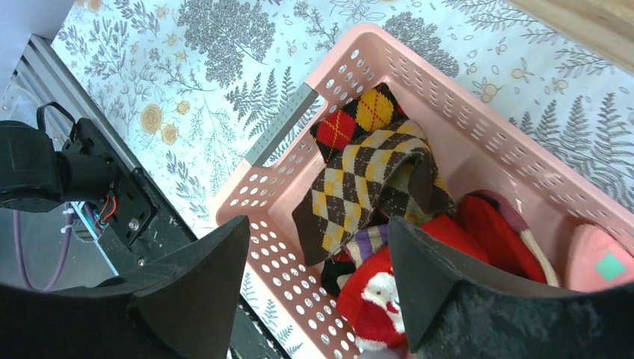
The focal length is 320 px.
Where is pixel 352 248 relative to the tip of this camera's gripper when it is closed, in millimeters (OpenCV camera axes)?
(29, 38, 128)

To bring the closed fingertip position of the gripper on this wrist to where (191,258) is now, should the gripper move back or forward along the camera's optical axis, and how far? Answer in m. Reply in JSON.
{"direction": "back", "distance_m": 0.057}

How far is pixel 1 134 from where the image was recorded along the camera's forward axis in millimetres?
318

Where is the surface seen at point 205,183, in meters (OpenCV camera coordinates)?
(-0.139, 0.000, 0.390)

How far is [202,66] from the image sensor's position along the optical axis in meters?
0.399

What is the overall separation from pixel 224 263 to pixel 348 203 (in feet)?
0.572

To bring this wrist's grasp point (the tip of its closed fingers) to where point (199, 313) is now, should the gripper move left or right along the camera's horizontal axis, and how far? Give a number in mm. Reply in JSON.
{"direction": "left", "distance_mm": 33}

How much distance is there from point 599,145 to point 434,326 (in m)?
0.258

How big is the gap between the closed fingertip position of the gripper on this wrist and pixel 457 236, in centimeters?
13.3

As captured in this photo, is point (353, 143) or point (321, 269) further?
point (321, 269)

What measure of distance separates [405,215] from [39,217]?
0.568m

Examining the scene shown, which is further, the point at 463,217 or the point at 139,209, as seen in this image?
the point at 139,209

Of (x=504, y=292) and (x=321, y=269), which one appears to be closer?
(x=504, y=292)

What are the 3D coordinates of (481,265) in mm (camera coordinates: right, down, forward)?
(43, 22, 87)

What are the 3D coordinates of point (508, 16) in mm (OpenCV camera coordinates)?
(163, -145, 278)

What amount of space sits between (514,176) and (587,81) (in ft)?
0.305

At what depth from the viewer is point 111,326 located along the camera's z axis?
0.173 ft

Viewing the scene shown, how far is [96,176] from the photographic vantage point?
1.334 feet

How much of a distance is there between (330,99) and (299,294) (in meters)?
0.169

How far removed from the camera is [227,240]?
0.375ft

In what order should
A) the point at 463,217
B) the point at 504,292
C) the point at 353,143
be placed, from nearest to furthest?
the point at 504,292
the point at 463,217
the point at 353,143

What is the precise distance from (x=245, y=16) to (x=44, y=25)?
16.14 inches

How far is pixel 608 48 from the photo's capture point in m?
0.239

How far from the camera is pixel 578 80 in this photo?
0.846ft

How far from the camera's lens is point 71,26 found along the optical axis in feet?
1.632

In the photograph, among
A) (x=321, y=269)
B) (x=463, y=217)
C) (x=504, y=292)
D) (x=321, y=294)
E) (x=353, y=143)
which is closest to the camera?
(x=504, y=292)

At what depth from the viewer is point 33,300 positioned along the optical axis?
4.1 cm
